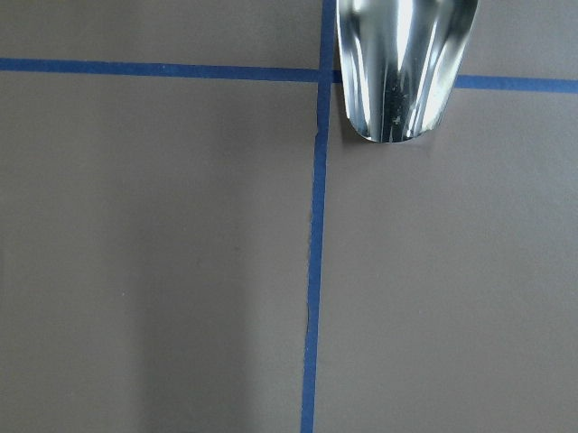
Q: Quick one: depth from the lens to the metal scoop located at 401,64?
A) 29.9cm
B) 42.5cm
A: A
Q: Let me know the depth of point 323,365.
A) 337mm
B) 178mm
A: A
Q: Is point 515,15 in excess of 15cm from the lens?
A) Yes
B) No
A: A
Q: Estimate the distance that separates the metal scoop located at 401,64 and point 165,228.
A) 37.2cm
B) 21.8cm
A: B
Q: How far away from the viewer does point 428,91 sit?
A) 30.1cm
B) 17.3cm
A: A
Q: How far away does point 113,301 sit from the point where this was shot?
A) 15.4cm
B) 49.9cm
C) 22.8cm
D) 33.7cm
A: D
